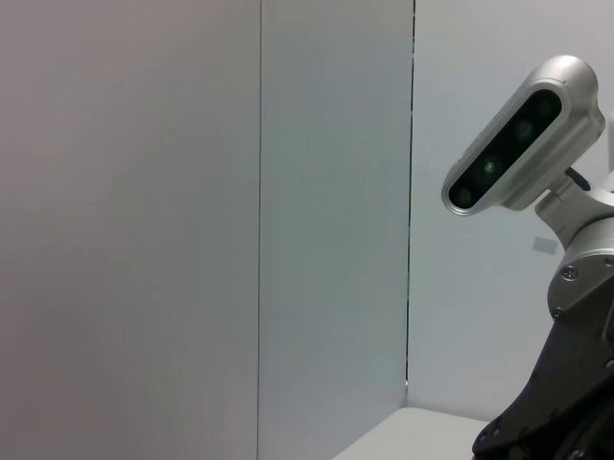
Q1. Does the grey panelled wall near <192, 192> or the point at <417, 82> sit farther from the camera?
A1. the point at <417, 82>

Q2. The point at <546, 19> is how far from the camera?
A2. 779 millimeters

Q3. Looking at this photo, what's the depth of the point at <108, 379>?
A3. 439 millimeters

